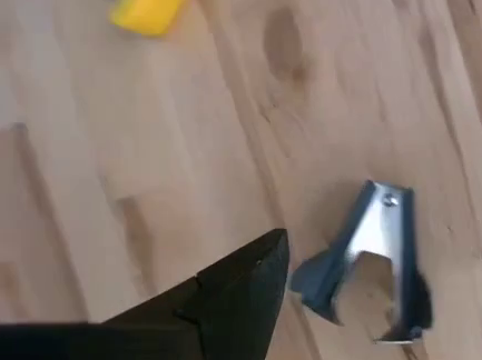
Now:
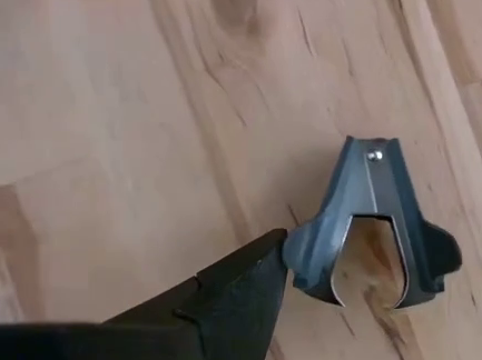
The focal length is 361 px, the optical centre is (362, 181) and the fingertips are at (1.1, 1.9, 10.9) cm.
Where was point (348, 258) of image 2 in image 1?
[372, 283]
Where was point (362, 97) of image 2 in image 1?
[392, 140]
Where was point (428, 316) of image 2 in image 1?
[441, 343]
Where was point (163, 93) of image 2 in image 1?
[228, 131]
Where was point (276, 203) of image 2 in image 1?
[314, 229]
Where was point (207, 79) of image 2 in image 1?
[261, 120]
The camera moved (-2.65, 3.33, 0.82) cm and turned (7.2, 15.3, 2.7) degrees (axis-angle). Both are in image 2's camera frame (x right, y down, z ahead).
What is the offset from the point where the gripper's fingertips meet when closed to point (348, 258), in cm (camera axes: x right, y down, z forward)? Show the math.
Match in image 1: (372, 283)
Lens distortion: small
Without the rotation = (372, 283) rotated by (-7.2, -15.3, -2.7) degrees = (278, 340)
Parallax in y = 340 − 258 = 82 px
Pixels from centre = 340 − 181 = 159 px
Depth = (focal length × move down − pixels from centre × move ahead) ÷ parallax = (361 × 3.33 − 159 × 0.82) ÷ 82 = (1202.13 − 130.38) ÷ 82 = 1071.75 ÷ 82 = 13.1 cm
Right of the camera = (x − centre x) × depth ÷ focal length = (348 − 362) × 13.1 ÷ 361 = -0.5 cm
Down from the camera = (y − centre y) × depth ÷ focal length = (258 − 181) × 13.1 ÷ 361 = 2.8 cm
Offset = (right, down, depth) − fingertips = (-0.5, 2.8, 13.1) − (1.1, 1.9, 10.9) = (-1.6, 0.9, 2.2) cm
Would the fingertips close on that exact spot? no
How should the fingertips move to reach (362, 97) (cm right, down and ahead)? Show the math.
Match in image 1: (392, 140)
Lens distortion: small
Without the rotation = (392, 140) rotated by (-7.2, -15.3, -2.7) degrees = (294, 186)
Parallax in y = 186 − 97 = 89 px
Pixels from centre = 186 − 181 = 5 px
Depth = (focal length × move down − pixels from centre × move ahead) ÷ parallax = (361 × 3.33 − 5 × 0.82) ÷ 89 = (1202.13 − 4.1) ÷ 89 = 1198.03 ÷ 89 = 13.5 cm
Right of the camera = (x − centre x) × depth ÷ focal length = (362 − 362) × 13.5 ÷ 361 = 0.0 cm
Down from the camera = (y − centre y) × depth ÷ focal length = (97 − 181) × 13.5 ÷ 361 = -3.1 cm
Offset = (right, down, depth) − fingertips = (0.0, -3.1, 13.5) − (1.1, 1.9, 10.9) = (-1.1, -5.0, 2.6) cm
Would the fingertips close on that exact spot? no
